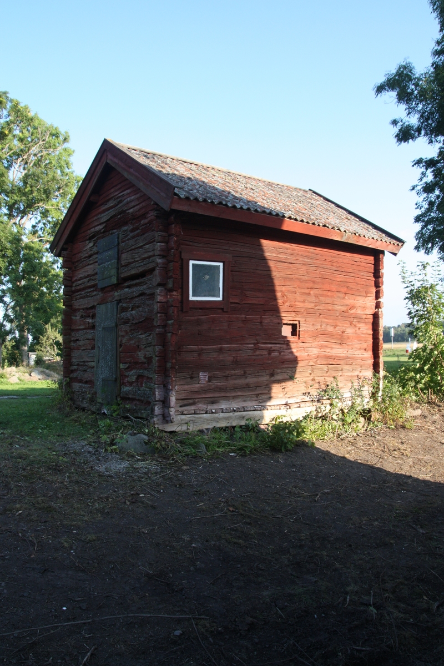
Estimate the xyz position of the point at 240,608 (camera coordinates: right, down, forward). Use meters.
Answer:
(0.13, 2.02, 3.51)

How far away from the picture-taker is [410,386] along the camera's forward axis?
12867 mm

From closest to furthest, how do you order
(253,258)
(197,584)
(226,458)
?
(197,584) → (226,458) → (253,258)

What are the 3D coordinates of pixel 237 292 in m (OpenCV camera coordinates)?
(0.29, -0.73, 8.64)

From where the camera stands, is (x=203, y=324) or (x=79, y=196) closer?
(x=203, y=324)

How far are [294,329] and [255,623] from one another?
22.3 ft

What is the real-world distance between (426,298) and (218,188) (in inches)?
284

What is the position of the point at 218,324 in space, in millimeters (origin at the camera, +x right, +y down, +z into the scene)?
(-54, -151, 8375)

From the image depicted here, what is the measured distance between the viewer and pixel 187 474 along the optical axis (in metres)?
6.72

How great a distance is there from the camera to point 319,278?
10062mm

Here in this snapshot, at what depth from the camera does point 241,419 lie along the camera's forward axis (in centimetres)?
859

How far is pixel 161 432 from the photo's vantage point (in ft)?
25.1

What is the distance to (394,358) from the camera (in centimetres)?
3086

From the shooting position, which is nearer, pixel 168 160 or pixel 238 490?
pixel 238 490

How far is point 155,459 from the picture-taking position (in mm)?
7137

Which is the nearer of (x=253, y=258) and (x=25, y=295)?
(x=253, y=258)

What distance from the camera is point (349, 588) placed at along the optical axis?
12.5 feet

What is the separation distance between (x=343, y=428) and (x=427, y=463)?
2.02m

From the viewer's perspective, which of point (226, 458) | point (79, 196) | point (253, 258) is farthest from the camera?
point (79, 196)

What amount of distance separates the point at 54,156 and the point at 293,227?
26.6m

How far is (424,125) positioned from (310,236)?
41.5 feet

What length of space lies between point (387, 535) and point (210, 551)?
190 centimetres

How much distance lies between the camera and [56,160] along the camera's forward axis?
30.9 metres
